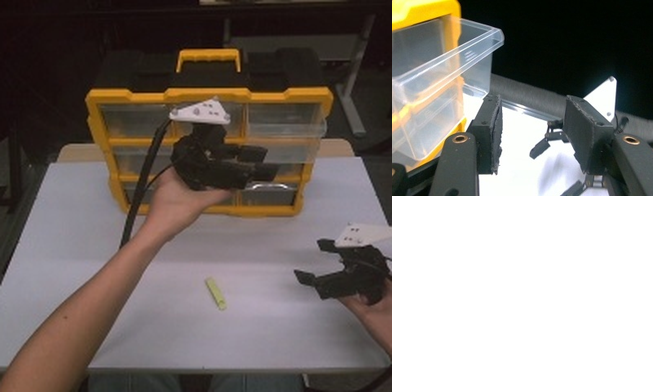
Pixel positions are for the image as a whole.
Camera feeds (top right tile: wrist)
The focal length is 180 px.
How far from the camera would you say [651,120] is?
1.374m

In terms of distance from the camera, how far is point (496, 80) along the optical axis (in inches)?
59.68

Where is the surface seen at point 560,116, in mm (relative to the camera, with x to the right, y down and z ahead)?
(311, 151, 1466)

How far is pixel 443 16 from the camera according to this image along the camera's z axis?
188mm

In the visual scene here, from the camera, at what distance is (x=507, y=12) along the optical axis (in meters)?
1.203

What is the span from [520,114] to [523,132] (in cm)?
6.5

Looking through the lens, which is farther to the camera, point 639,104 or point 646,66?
point 639,104

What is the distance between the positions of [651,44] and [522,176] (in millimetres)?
1142

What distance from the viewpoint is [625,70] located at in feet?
3.969

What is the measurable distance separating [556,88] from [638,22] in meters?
0.697

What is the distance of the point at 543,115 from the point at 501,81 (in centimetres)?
45.5

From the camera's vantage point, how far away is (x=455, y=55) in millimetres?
124

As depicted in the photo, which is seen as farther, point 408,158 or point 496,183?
point 496,183

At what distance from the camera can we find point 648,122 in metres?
1.537

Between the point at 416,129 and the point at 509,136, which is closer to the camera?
the point at 416,129

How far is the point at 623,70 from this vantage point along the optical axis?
47.83 inches

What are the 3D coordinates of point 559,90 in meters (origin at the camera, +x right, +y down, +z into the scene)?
(0.308, -0.065, 1.483)
